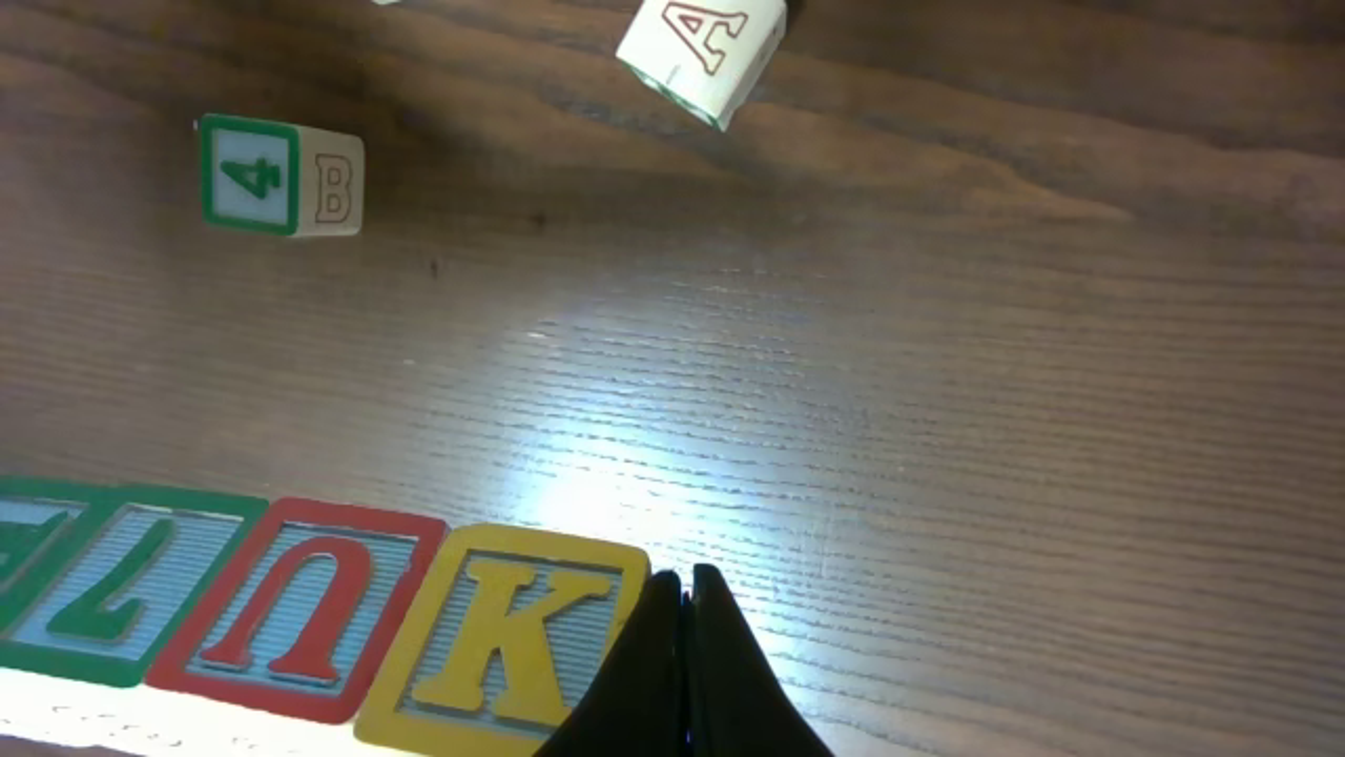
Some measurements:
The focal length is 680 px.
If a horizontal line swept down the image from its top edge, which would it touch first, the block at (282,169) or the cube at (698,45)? The cube
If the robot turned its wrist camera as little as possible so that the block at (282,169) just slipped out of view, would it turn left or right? Right
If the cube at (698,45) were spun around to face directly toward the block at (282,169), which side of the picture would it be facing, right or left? Left
